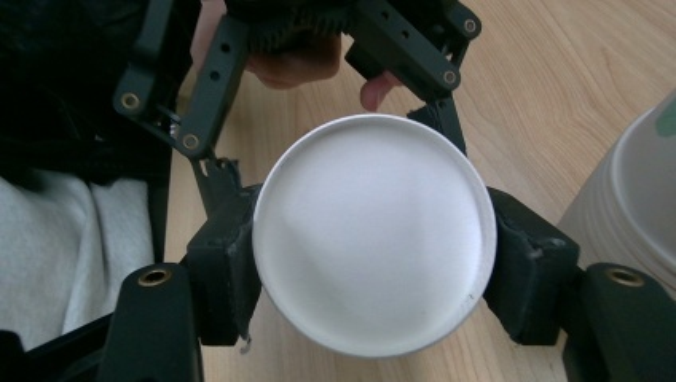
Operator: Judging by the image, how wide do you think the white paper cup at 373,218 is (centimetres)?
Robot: about 5.4 centimetres
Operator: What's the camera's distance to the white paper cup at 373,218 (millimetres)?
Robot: about 79 millimetres
